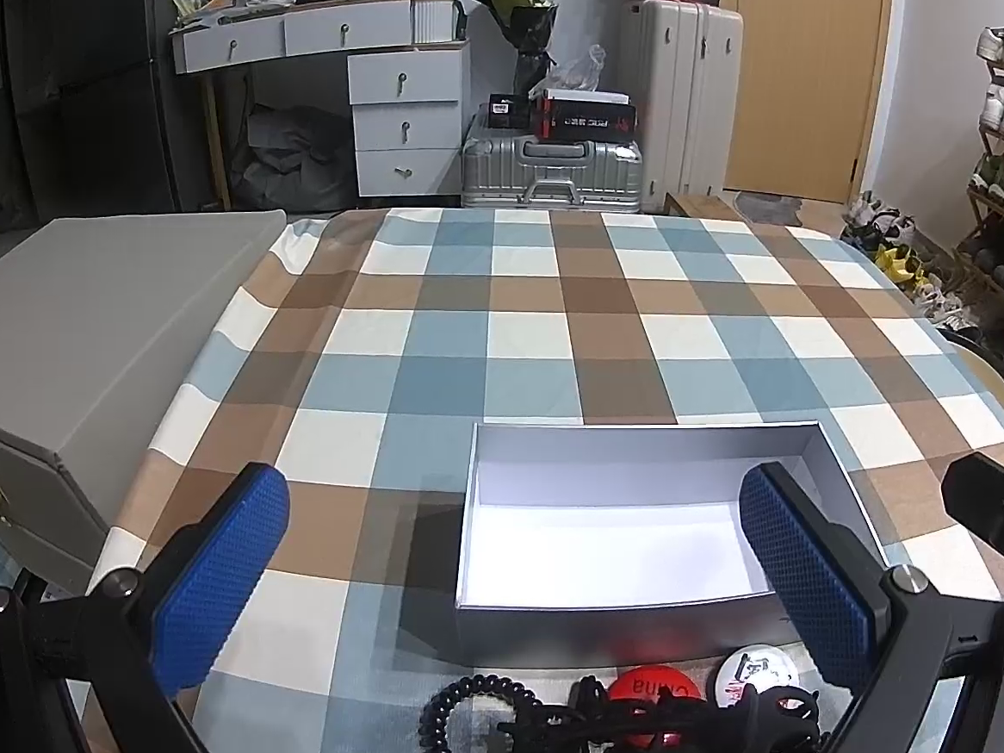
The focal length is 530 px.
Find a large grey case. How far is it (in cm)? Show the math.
Location: (505, 167)
Opposite edges: (461, 161), (641, 167)
Size in pixels = √((641 − 461)² + (167 − 161)²) = 180 px
True size ≈ 45.9 cm
Depth = focal length × true size / size in pixels = 530 × 45.9 / 180 = 135.2 cm
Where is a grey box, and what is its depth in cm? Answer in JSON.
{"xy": [606, 549], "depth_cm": 25.2}
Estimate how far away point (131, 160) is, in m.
1.444
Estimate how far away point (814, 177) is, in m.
1.989
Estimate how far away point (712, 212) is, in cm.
137.4
